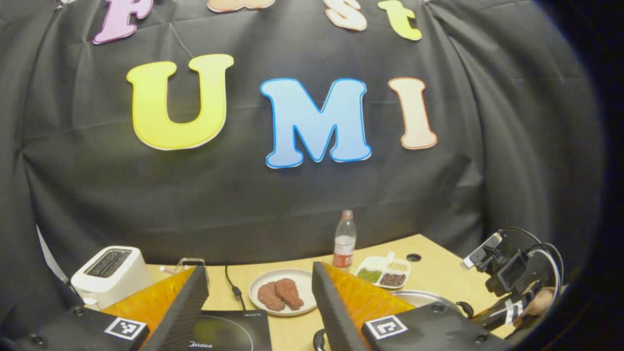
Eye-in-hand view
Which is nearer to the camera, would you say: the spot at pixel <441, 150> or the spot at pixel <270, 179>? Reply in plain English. the spot at pixel <270, 179>
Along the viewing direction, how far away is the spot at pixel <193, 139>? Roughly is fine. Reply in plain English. That's 23 inches.
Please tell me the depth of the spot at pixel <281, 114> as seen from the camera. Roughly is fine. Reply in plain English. Around 26 inches.
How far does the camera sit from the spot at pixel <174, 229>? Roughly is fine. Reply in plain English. Estimated at 24 inches.
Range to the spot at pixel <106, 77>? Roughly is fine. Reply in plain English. That's 18 inches.
